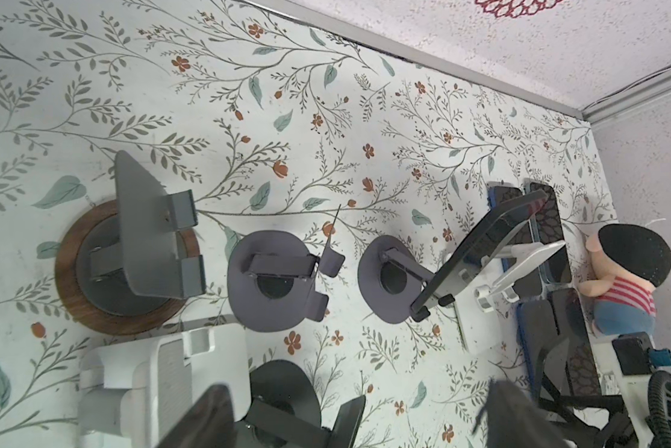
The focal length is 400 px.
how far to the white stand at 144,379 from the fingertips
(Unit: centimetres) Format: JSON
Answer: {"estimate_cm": 15.1}
